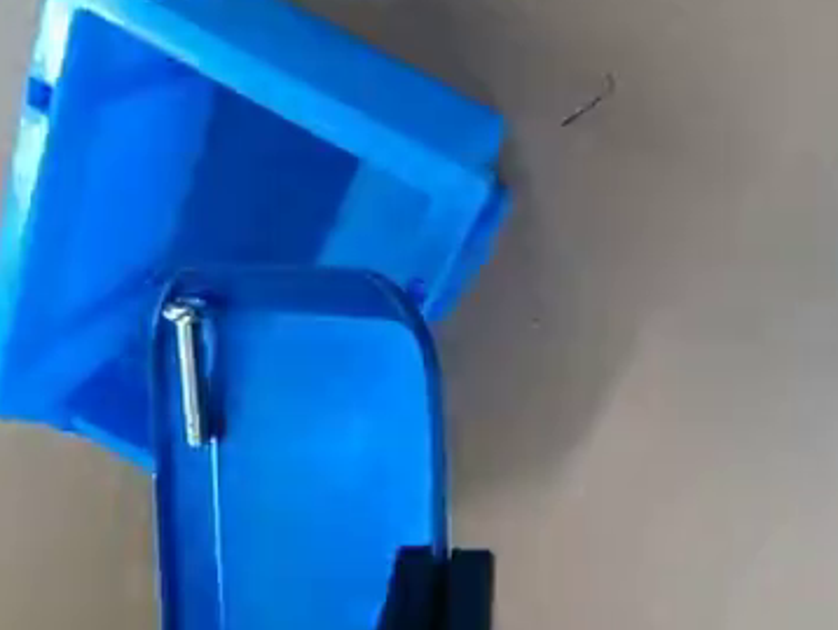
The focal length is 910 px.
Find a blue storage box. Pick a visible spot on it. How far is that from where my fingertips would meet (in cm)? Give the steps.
Where the fingertips would meet: at (452, 586), depth ≈ 15.6 cm
Blue storage box: at (209, 125), depth ≈ 29.3 cm
Forward = object depth − fingertip depth = 29.3 − 15.6 = 13.7 cm
Right of the fingertips ≈ -8.6 cm
Down from the fingertips ≈ -10.1 cm
Distance = √(forward² + right² + down²) = √(13.7² + (-8.6)² + (-10.1)²) = 19.1 cm
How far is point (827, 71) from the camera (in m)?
0.244
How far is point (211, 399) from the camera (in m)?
0.181
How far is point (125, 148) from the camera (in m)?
0.255
